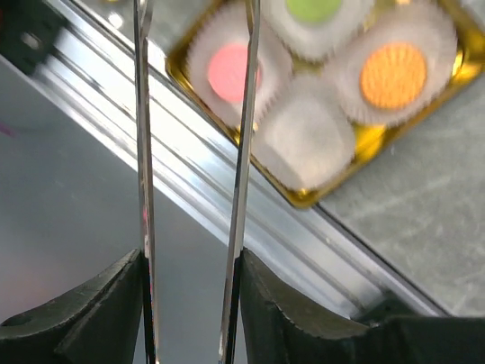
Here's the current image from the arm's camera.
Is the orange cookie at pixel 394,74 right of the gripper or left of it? right
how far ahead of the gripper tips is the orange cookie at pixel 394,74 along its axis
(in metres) 0.181
